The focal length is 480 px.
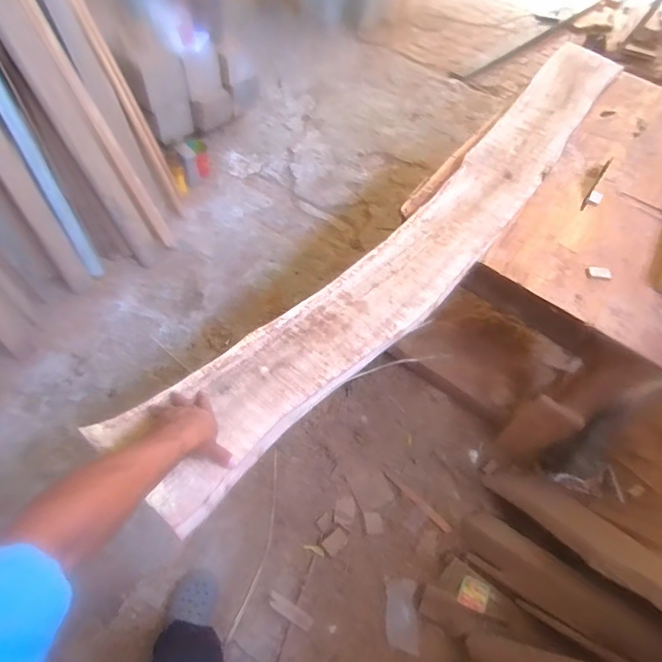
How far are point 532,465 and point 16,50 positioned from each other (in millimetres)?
2263

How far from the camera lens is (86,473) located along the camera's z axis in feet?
1.558

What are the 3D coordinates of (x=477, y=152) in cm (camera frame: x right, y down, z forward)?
(39.1, -47.6, 128.3)

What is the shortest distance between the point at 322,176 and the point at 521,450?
5.227 feet

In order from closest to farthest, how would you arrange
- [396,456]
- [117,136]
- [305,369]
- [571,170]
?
1. [305,369]
2. [571,170]
3. [396,456]
4. [117,136]

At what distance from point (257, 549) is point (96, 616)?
44.7cm

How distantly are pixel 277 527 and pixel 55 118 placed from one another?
1715mm

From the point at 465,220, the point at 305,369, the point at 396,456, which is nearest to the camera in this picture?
the point at 305,369

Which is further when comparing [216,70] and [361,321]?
[216,70]

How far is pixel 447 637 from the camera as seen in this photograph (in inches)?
50.49

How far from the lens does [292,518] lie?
145.2cm

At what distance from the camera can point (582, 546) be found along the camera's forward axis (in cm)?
123.1

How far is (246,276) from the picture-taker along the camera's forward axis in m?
2.002

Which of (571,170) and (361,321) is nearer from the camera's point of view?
(361,321)

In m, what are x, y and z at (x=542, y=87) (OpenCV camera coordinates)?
(0.679, -0.781, 1.540)

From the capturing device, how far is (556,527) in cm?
131.6

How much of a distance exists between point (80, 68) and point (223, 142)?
647mm

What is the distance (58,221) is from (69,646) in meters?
1.549

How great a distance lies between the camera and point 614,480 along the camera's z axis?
1.515 m

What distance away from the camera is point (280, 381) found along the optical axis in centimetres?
81.7

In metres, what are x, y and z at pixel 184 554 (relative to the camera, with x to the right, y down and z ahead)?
(-0.422, 0.642, 1.383)

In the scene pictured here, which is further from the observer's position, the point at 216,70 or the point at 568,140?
the point at 216,70

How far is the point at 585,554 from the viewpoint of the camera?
1225mm
